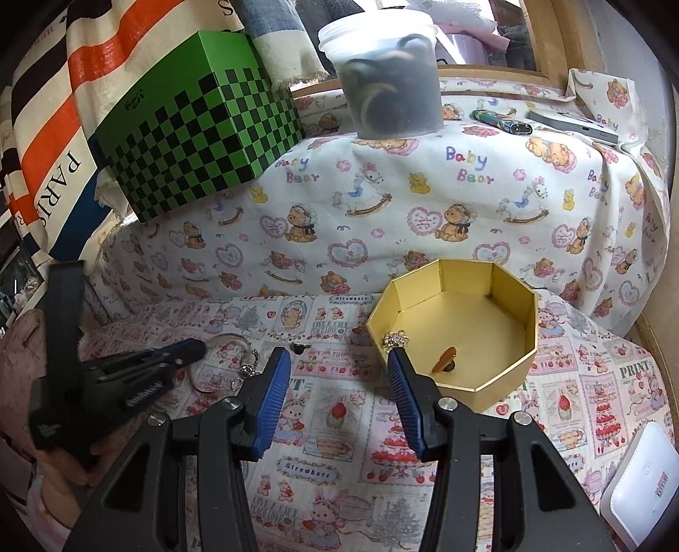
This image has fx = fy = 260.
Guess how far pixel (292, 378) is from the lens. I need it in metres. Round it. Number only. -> 0.21
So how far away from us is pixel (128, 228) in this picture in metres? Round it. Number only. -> 0.27
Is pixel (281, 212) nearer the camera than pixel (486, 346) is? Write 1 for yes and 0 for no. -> 0
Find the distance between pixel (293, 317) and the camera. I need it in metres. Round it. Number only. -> 0.26
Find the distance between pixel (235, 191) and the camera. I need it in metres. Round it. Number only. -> 0.21
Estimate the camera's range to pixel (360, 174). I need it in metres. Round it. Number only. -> 0.18
